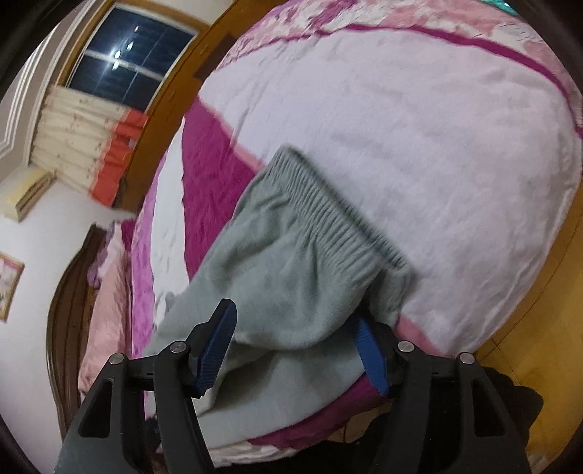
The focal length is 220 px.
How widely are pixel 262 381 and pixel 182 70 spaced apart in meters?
2.473

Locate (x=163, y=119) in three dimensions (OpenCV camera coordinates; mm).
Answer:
(-1299, -1262, 1734)

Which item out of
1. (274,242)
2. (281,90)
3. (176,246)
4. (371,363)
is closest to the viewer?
(371,363)

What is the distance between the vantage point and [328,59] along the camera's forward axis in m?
0.175

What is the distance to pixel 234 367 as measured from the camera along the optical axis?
152mm

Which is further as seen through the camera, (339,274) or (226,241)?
(226,241)

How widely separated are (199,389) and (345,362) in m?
0.078

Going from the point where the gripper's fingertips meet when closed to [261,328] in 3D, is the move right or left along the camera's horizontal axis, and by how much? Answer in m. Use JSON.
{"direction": "left", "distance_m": 0.021}

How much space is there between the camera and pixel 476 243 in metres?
0.078

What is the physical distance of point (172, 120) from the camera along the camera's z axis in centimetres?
178.1

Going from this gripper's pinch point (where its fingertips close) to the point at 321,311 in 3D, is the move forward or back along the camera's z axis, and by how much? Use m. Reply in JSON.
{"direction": "back", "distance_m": 0.019}

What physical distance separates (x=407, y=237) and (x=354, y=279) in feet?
0.120

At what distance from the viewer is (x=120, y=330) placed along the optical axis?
2.258 feet

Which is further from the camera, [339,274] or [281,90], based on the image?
[281,90]

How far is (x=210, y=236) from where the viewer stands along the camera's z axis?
0.261 m

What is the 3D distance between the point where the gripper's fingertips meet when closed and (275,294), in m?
0.014

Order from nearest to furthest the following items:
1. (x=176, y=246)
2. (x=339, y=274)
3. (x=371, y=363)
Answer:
(x=371, y=363) < (x=339, y=274) < (x=176, y=246)

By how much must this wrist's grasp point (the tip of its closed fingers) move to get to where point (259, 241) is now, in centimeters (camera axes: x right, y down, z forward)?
(-2.3, -3.9, 2.6)

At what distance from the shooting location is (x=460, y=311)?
82 millimetres

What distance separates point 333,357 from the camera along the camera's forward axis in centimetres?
11.2

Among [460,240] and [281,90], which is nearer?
[460,240]

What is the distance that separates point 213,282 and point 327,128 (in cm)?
15.6

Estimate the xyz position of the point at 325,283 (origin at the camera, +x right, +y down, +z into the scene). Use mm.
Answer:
(17, 20, 110)

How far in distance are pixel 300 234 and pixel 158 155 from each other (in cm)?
248.5

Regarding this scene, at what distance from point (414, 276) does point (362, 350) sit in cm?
4.3

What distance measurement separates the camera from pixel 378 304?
3.95 inches

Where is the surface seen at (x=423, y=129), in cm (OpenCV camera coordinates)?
(7.6, -6.5, 9.9)
